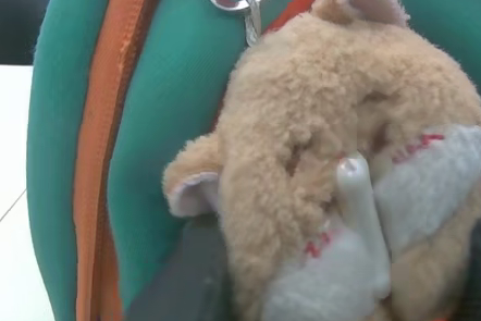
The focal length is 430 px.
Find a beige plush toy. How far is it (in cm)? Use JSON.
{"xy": [342, 168], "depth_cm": 7.3}
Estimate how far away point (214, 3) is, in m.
0.09
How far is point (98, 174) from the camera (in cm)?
9.6
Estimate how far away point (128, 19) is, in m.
0.09
